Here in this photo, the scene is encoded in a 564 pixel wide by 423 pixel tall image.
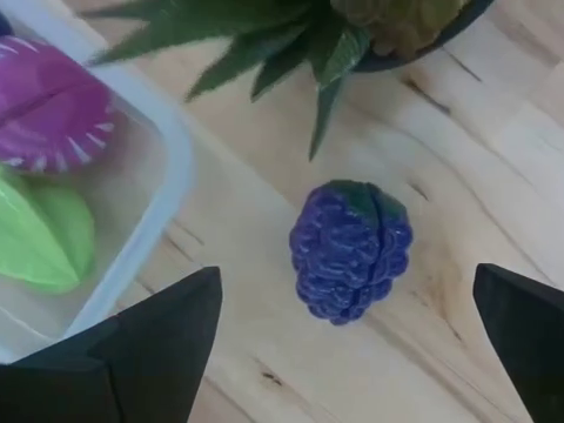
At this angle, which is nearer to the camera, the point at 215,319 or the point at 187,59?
the point at 215,319

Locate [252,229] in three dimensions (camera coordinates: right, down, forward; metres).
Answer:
(-0.014, 0.009, 0.190)

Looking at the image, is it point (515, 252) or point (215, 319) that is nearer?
point (215, 319)

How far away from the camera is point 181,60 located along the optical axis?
192 mm

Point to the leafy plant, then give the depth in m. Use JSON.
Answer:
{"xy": [287, 34], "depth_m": 0.109}

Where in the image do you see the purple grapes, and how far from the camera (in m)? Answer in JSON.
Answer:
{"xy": [349, 249], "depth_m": 0.137}

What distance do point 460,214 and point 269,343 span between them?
0.113 metres

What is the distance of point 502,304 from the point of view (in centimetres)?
8.8

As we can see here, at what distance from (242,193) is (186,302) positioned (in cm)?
11.0

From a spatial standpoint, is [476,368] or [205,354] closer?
[205,354]

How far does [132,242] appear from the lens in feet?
0.469

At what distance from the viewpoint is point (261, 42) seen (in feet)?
0.347

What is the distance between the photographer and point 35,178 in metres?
0.174

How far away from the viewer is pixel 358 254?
0.137 metres

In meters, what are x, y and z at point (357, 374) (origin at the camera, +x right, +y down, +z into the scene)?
(0.038, 0.081, 0.186)

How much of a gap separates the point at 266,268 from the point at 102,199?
0.091 metres

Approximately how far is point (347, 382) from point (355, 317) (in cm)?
5.1

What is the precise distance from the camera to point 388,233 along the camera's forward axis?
0.137 meters

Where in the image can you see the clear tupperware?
(176, 176)

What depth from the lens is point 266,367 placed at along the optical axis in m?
0.193
